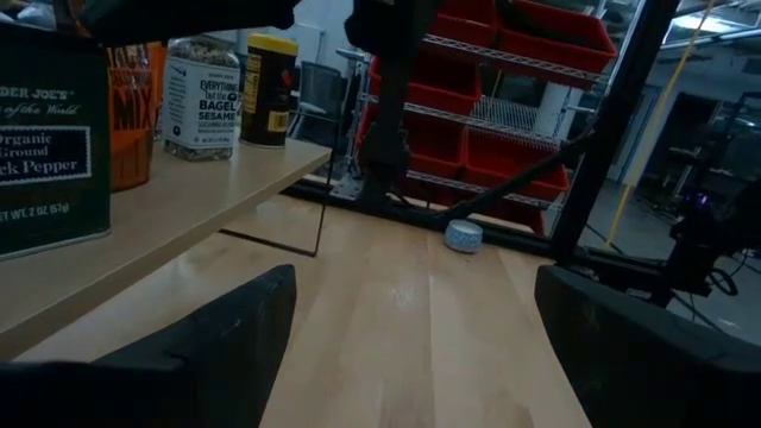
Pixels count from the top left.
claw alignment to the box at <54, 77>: 0.140m to the left, 0.056m up
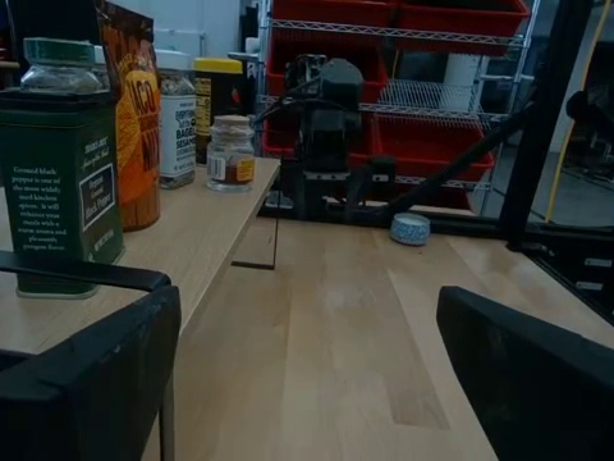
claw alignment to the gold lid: 0.078m to the left, 0.074m up
